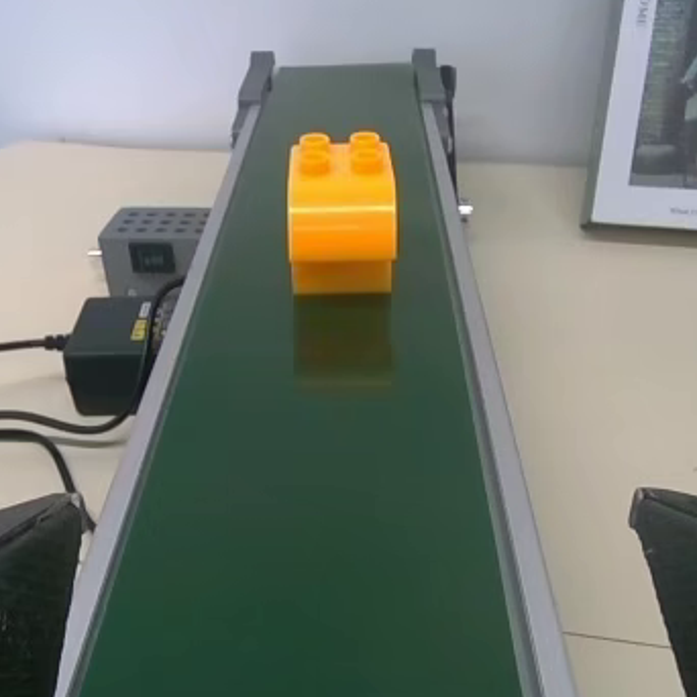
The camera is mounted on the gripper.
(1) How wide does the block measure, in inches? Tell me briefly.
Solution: It's about 1.3 inches across.
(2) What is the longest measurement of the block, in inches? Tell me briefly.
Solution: Around 2.0 inches long.
